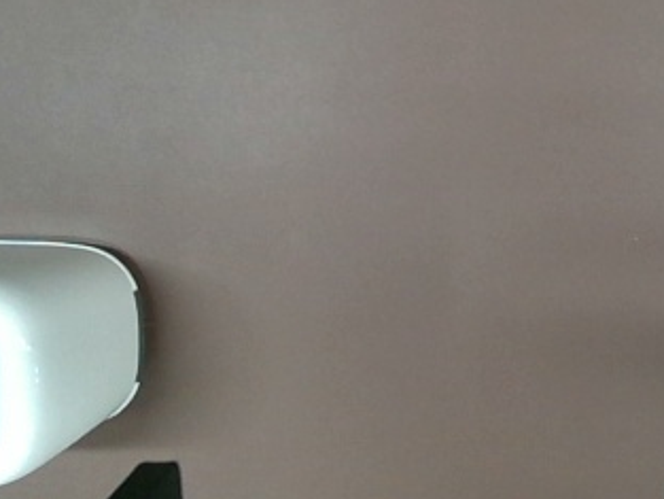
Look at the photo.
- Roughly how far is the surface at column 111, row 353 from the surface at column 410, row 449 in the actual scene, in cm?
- 22.9 cm
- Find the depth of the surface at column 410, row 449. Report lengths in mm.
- 642 mm
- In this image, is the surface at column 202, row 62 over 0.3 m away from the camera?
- yes
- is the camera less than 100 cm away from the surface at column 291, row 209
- yes
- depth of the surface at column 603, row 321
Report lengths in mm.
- 609 mm
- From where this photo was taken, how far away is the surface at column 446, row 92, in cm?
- 60.8 cm
